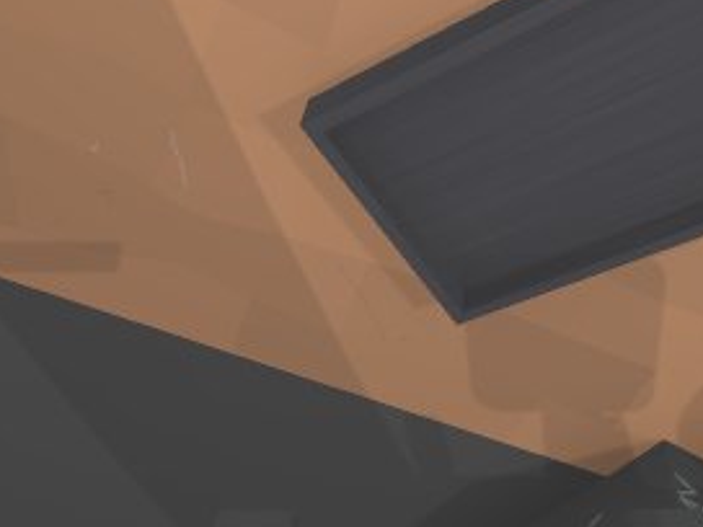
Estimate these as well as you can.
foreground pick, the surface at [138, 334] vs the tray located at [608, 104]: The tray located at [608, 104]
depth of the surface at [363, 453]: 11 inches
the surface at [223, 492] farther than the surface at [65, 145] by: 4 inches
